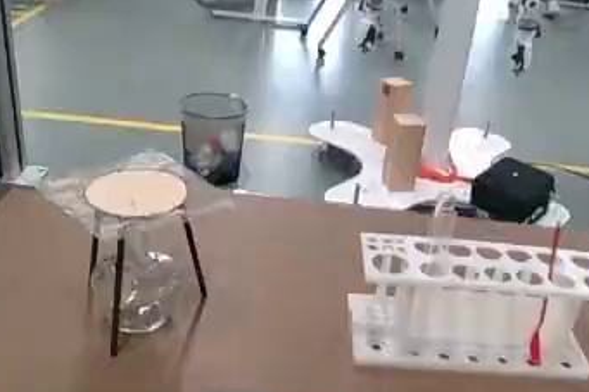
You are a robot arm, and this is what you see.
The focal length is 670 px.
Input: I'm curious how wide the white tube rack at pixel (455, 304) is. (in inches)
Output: 5 in
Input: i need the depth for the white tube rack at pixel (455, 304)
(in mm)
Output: 581 mm
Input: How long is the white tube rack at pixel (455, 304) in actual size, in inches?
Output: 8 in
